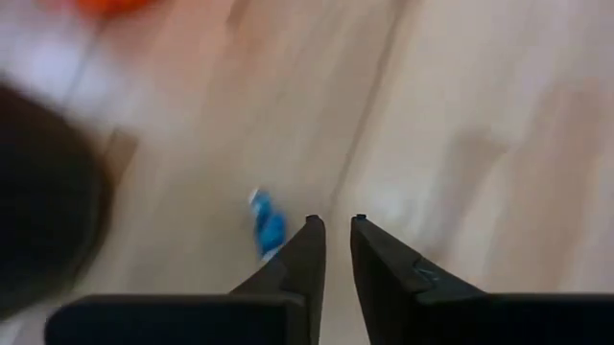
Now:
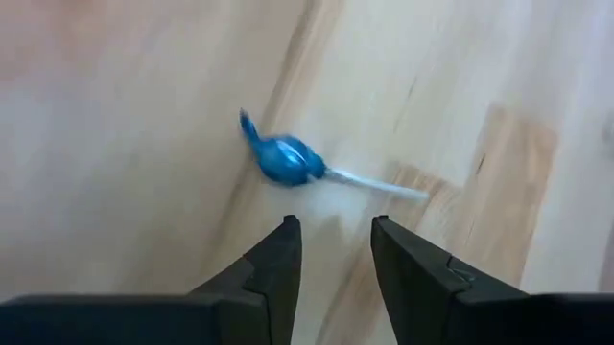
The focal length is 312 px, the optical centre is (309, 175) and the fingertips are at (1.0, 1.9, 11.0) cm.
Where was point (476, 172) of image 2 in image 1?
[532, 136]
